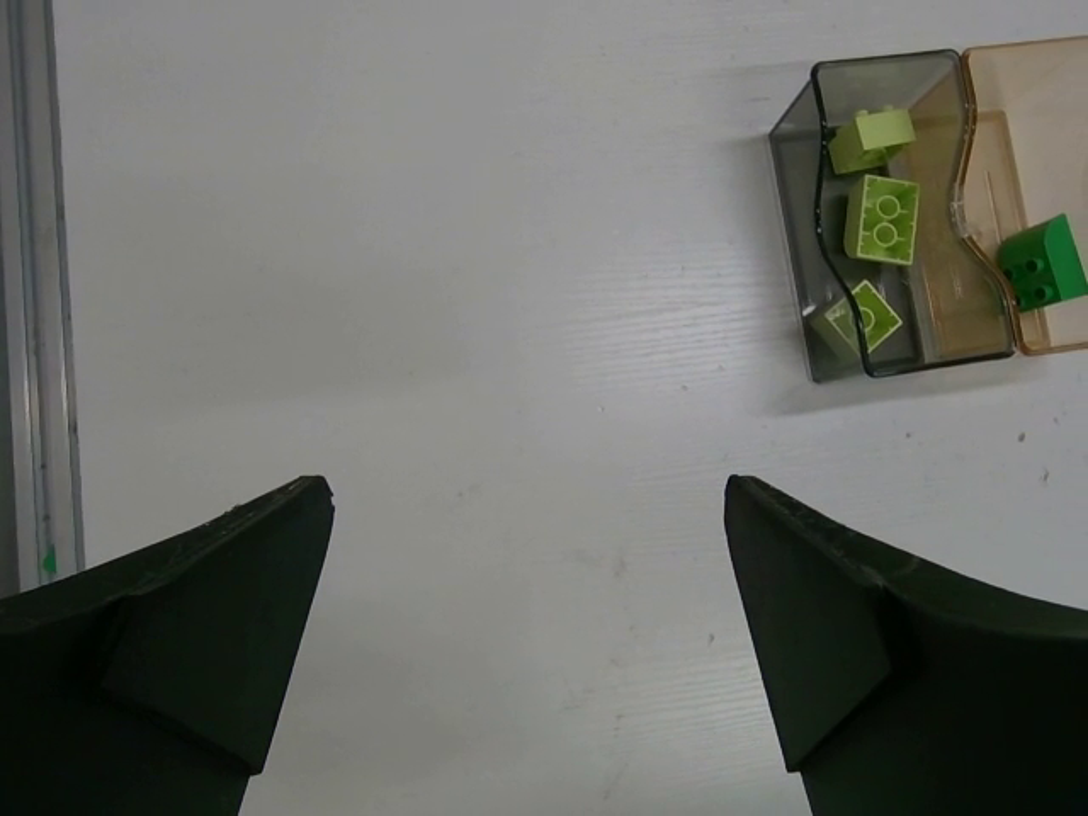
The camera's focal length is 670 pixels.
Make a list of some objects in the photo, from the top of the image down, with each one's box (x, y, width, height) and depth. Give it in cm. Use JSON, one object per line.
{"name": "orange transparent bin", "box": [959, 37, 129, 317], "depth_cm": 40.0}
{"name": "light green toy block", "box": [830, 107, 86, 68], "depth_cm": 35.7}
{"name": "light green toy block", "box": [845, 175, 75, 90], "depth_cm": 37.5}
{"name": "dark green toy block", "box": [998, 214, 90, 97], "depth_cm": 36.3}
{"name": "light green toy block", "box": [809, 280, 94, 80], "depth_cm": 35.8}

